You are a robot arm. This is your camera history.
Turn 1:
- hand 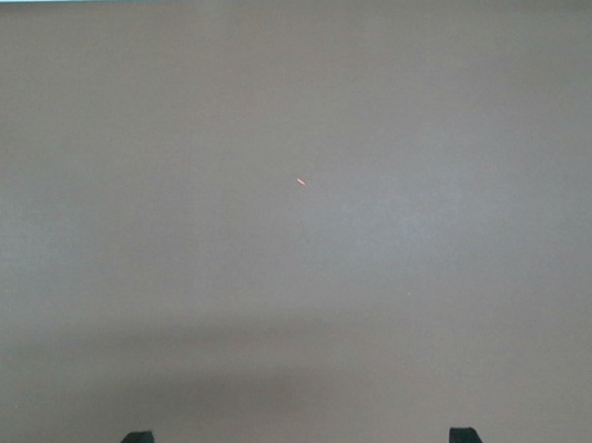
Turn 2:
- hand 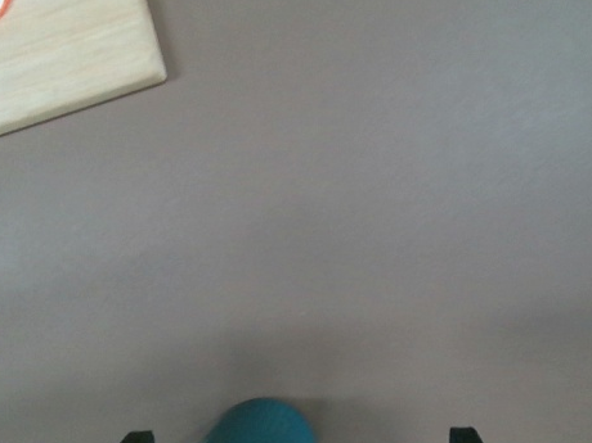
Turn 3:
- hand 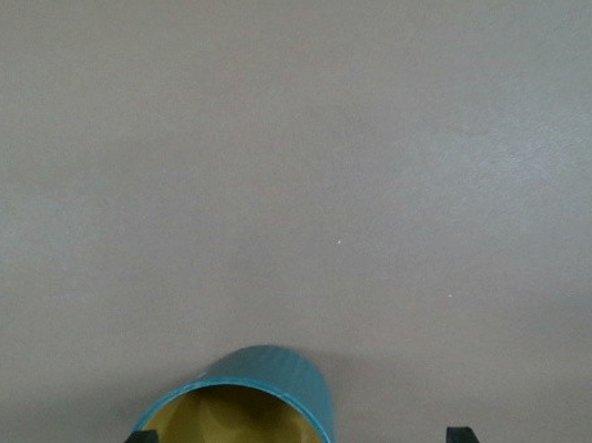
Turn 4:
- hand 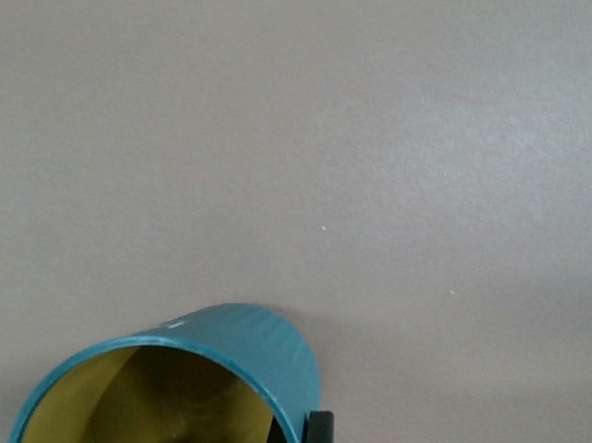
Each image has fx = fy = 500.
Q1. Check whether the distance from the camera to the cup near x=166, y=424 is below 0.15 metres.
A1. no

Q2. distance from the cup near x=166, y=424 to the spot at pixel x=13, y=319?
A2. 0.087 metres

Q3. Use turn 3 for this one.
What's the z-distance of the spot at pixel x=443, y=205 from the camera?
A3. 0.272 metres

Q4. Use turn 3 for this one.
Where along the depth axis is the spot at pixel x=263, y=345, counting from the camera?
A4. 0.267 metres

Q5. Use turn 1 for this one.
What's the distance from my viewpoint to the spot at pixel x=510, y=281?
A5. 0.605 metres

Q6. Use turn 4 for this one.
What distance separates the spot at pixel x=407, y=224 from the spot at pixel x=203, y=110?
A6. 0.108 metres

